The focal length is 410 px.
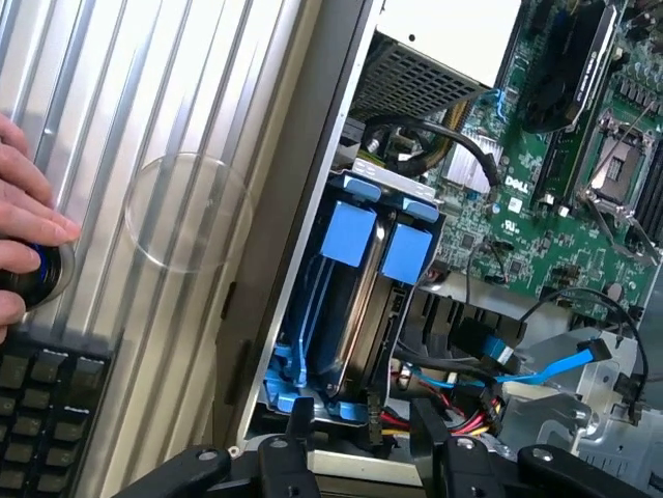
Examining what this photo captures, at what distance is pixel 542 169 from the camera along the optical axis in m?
0.372

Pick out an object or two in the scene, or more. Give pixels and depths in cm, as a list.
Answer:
- drive cage (394, 177): 19.0 cm
- case (311, 156): 17.5 cm
- keyboard (42, 405): 27.8 cm
- round controller (36, 275): 26.9 cm
- ribbed tabletop (155, 92): 30.5 cm

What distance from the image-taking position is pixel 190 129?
1.030ft

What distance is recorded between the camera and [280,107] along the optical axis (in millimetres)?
329

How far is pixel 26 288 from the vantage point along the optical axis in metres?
0.266

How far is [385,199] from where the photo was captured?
20.3 centimetres

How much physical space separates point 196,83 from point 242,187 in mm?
86

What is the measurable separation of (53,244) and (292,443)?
0.824ft

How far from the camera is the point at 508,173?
0.365 meters

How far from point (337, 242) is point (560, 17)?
308 mm

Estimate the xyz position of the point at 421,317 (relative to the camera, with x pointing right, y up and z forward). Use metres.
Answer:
(0.060, -0.043, 0.273)

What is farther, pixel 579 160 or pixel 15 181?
pixel 579 160

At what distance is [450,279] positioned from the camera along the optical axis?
37.8 centimetres

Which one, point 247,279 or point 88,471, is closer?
point 247,279

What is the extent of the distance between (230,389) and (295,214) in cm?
8.2

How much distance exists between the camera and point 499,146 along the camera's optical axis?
13.60 inches

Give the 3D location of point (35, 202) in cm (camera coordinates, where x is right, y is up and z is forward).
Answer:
(-19.1, 3.3, 26.1)
